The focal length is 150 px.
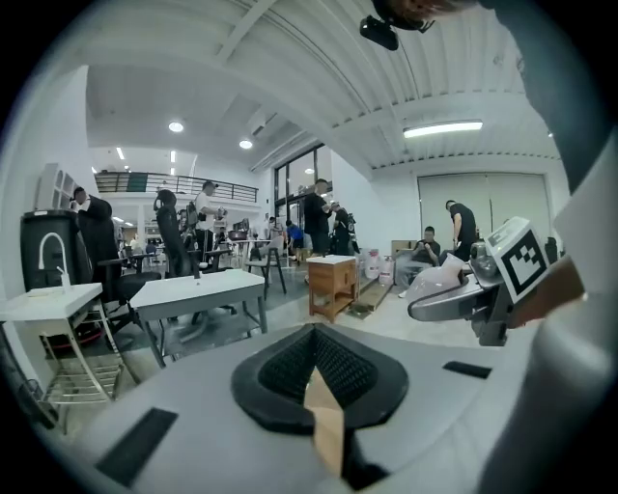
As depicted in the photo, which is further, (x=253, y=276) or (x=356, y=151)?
(x=356, y=151)

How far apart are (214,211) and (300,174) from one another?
4.30 metres

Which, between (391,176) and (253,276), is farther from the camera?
(391,176)

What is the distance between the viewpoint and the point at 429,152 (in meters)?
2.27

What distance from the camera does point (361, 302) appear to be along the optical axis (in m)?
1.90

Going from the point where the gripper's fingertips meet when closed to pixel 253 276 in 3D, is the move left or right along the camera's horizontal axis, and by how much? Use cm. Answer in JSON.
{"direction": "left", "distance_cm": 39.2}

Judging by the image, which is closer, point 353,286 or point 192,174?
point 353,286

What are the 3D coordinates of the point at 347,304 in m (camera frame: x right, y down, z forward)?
(0.486, 0.757, 1.878)

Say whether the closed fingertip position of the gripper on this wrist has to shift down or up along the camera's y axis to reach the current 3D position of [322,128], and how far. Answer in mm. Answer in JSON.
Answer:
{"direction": "up", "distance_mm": 1793}

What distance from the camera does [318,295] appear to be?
1.96 m

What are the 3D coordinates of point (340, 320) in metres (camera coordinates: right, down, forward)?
(0.357, 0.890, 1.671)

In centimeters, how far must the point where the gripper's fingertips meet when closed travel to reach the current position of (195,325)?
126.0

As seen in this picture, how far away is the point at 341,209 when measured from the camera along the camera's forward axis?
2891mm

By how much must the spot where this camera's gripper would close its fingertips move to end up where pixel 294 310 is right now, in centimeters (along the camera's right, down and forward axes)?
(-20.1, 67.7, 153.5)

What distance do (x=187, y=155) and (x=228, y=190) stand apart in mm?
2440

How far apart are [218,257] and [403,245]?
11.510 feet

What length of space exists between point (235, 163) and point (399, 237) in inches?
296.18

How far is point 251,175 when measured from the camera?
6.69 meters

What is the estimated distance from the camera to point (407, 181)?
292.7cm

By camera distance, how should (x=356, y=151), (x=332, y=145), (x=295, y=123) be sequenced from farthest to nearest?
(x=356, y=151) → (x=332, y=145) → (x=295, y=123)

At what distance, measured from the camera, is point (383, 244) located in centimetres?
343.2

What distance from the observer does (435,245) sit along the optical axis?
213.8 centimetres

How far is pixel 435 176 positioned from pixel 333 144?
2.60m

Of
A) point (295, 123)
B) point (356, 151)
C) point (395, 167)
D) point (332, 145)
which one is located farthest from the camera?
point (395, 167)

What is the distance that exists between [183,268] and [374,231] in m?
3.76

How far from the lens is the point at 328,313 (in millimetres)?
1710

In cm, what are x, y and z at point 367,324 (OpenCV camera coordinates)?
(66.2, 89.9, 154.7)
